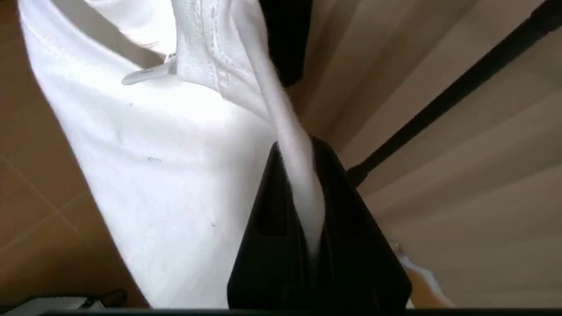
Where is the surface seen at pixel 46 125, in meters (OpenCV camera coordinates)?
(-0.922, -0.121, 1.107)

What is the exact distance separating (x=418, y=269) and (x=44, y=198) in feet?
4.864

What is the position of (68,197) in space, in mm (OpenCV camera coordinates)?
(-771, 151, 1022)

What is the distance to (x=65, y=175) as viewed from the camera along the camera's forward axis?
3.448 ft

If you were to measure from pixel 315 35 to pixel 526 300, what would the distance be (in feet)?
3.473

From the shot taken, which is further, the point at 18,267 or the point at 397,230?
the point at 397,230

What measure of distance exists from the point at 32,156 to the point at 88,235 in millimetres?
376

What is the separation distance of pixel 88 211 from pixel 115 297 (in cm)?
39.3

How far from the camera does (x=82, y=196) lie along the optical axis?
1038mm

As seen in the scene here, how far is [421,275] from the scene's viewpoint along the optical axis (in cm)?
118.8

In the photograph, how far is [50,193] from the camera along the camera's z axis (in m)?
1.010

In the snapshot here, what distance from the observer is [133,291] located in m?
0.956

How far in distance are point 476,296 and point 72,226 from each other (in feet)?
4.907

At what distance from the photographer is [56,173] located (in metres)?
1.045

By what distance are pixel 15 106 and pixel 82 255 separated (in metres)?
0.667

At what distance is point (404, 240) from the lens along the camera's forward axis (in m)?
1.279

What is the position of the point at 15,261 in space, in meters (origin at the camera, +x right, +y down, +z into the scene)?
(-0.843, 0.334, 0.892)

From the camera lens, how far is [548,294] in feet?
2.738

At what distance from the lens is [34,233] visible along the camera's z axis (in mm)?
942
